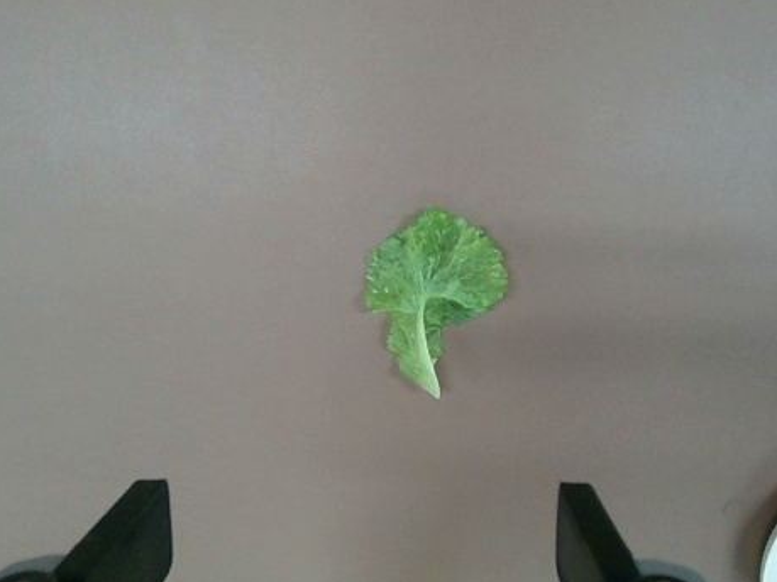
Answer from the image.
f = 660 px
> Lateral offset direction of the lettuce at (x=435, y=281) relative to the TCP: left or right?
right
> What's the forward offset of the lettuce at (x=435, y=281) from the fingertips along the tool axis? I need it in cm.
44.7 centimetres
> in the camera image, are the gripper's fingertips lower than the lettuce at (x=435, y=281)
yes
